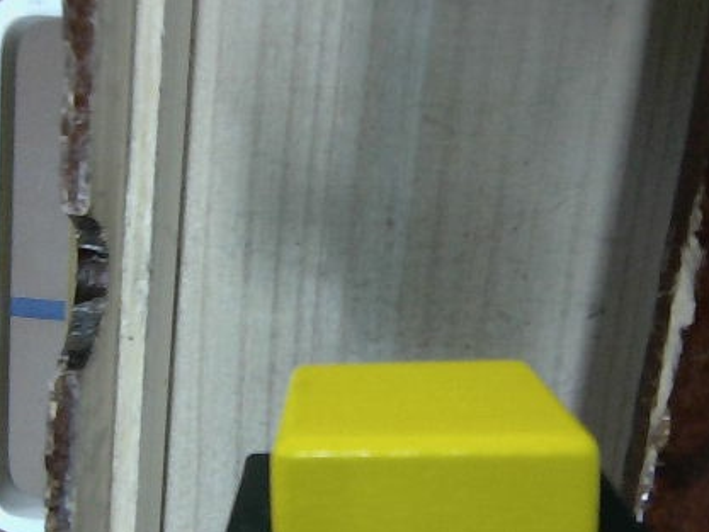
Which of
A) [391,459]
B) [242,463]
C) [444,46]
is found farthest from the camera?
[242,463]

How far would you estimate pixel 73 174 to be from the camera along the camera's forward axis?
0.19 meters

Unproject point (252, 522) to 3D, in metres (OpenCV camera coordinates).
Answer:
(-0.017, 0.043, 0.132)

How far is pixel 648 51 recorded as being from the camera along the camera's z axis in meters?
0.26

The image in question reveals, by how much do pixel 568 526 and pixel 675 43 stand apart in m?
0.19

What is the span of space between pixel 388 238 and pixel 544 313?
0.06 meters

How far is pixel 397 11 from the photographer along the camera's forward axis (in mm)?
253

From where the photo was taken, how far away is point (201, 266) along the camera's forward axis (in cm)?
26.6

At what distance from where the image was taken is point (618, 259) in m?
0.27

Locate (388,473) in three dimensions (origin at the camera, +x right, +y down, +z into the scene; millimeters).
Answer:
(5, 32, 121)

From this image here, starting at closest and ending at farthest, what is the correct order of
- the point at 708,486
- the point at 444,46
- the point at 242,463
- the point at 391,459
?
the point at 391,459 → the point at 708,486 → the point at 444,46 → the point at 242,463

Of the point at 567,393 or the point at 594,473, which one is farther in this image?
the point at 567,393

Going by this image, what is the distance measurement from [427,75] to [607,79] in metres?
0.06

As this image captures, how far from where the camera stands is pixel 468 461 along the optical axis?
121 mm

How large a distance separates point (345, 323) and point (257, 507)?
0.14 m

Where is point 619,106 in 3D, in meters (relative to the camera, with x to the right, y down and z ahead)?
(0.088, -0.053, 0.261)

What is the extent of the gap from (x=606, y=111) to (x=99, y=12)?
16.3 centimetres

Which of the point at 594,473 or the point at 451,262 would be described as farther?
the point at 451,262

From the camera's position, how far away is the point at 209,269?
0.27 metres

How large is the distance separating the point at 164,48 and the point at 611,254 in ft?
0.53

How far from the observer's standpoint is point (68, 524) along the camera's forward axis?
8.37 inches

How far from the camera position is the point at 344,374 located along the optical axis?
0.15 m
